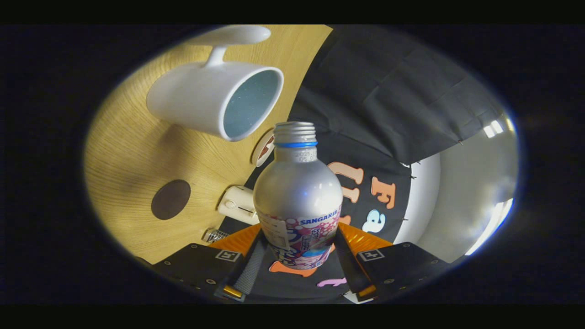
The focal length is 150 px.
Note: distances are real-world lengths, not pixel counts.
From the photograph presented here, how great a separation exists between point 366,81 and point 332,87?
0.210 m

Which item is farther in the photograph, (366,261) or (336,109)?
(336,109)

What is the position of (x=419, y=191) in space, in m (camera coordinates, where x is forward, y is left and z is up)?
(1.353, -1.492, -0.288)

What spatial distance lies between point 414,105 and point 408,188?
34.15 inches

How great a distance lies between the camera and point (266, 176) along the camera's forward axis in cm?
9.9

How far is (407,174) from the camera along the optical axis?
1.118 metres

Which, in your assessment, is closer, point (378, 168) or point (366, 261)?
point (366, 261)

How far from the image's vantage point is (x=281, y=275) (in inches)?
28.42

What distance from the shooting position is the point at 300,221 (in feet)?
0.293

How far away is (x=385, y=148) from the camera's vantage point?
102.2cm

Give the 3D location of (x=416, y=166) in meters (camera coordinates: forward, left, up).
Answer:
(1.402, -1.457, 0.056)

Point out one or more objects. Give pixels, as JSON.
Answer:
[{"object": "light wood-grain table", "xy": [128, 155]}]

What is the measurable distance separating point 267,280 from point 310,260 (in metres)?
0.952

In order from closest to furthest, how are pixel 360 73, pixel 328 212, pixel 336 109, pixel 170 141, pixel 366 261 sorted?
pixel 366 261 < pixel 328 212 < pixel 170 141 < pixel 360 73 < pixel 336 109

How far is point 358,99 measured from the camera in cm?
74.7

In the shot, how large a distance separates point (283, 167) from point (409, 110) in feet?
3.255

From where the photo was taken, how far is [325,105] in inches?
34.28

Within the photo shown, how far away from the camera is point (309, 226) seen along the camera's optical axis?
0.301 feet
